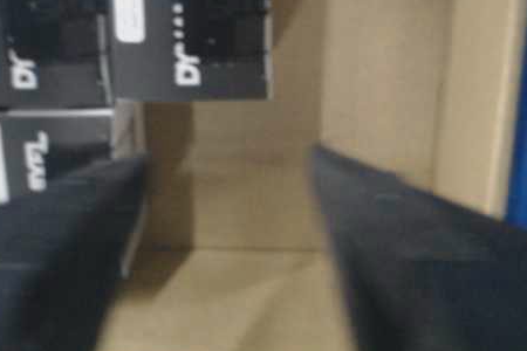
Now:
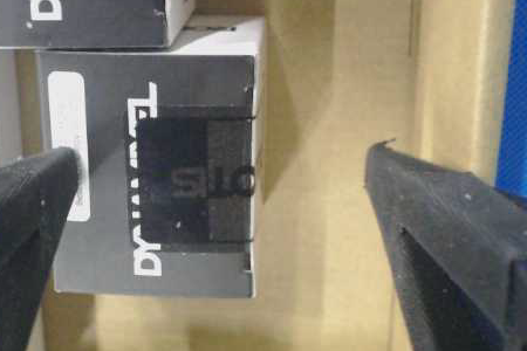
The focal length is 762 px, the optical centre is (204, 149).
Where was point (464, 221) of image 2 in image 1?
on the gripper
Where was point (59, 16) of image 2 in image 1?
out of view
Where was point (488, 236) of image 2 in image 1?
on the gripper
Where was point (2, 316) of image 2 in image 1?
on the gripper
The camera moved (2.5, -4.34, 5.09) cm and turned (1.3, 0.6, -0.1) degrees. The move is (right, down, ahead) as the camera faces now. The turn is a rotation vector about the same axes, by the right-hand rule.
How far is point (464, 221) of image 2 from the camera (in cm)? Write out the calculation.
Same point in image 1: it moves with the camera, so can't triangulate
Depth ~ 11.0 cm
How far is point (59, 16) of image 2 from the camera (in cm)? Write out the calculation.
Same point in image 1: out of view, so can't triangulate
Depth ~ 15.3 cm
